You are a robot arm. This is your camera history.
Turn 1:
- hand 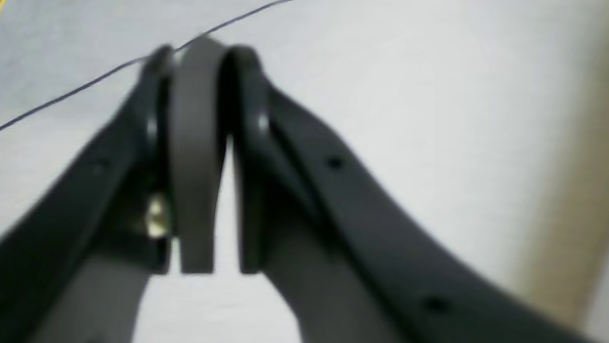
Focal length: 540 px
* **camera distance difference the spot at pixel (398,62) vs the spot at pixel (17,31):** 6.5 in
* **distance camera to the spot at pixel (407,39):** 26.0 in
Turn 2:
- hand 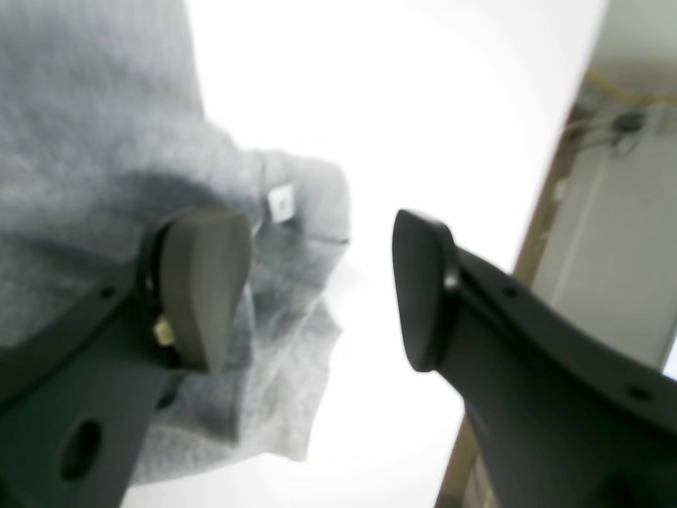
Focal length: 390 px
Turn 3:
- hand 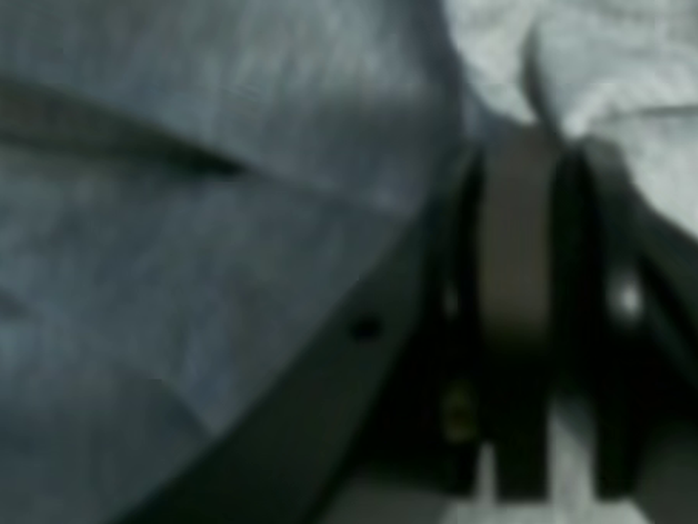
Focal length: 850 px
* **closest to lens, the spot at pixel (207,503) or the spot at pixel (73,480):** the spot at pixel (207,503)
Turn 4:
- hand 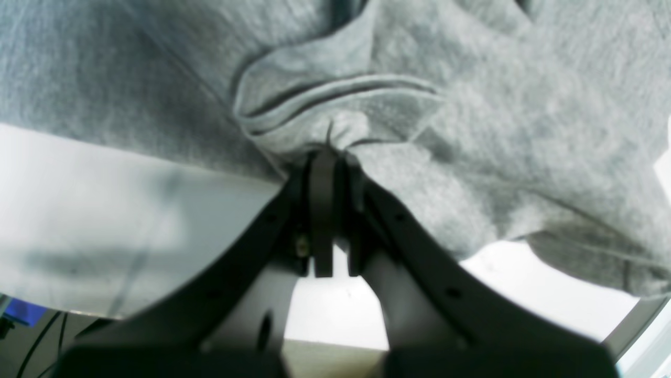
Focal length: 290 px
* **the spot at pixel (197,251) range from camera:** 5.4 in
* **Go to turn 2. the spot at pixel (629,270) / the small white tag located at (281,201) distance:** 63.2 in
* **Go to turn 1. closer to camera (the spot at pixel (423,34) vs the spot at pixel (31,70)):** the spot at pixel (31,70)
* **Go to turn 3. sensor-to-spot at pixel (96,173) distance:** 6.0 in
